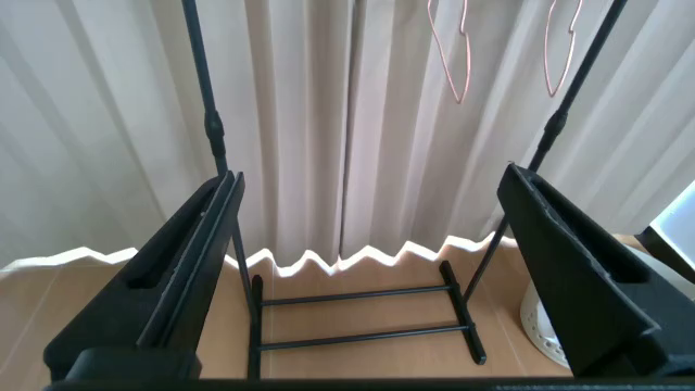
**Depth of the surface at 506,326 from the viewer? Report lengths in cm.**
131.5

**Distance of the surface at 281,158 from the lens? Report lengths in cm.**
108.5

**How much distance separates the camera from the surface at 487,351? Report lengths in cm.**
124.4

